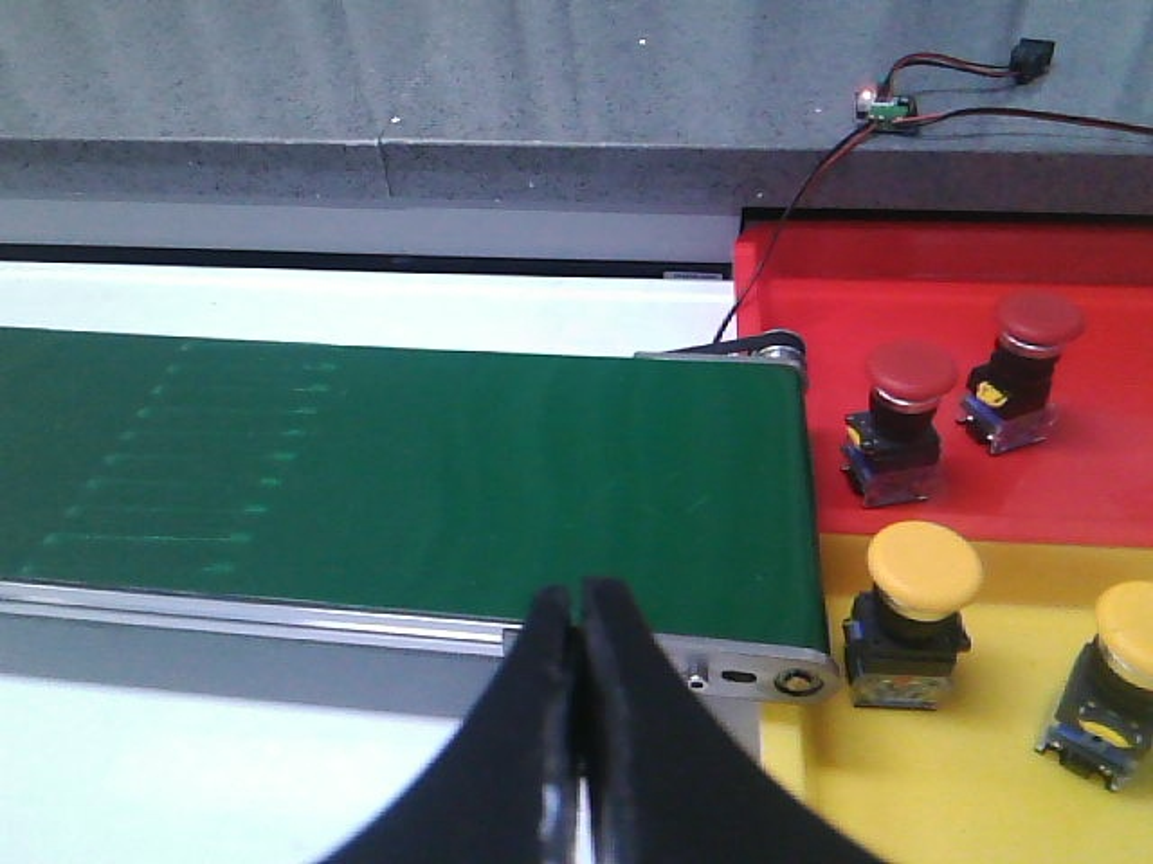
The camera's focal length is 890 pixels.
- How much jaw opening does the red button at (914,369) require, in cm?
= 4
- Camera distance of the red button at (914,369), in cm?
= 39
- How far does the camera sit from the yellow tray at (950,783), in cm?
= 33
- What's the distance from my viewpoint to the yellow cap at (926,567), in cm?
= 31
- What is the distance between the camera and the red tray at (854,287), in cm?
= 57
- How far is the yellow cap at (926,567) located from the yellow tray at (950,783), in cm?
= 9
